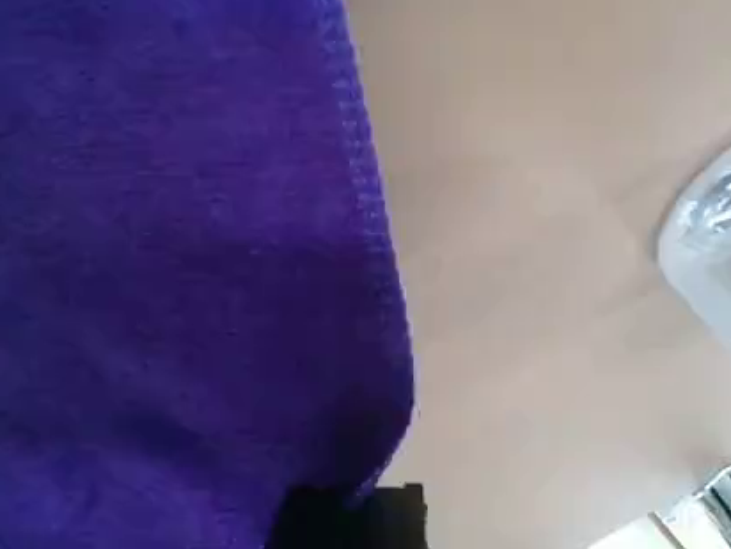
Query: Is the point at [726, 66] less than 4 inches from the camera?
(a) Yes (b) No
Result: (b)
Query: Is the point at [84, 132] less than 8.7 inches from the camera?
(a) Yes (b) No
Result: (a)
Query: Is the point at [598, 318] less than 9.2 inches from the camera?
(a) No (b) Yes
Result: (a)
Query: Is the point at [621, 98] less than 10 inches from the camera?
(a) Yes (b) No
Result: (a)
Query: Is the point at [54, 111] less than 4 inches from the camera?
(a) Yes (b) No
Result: (b)
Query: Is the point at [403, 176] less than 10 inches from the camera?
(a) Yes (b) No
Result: (a)
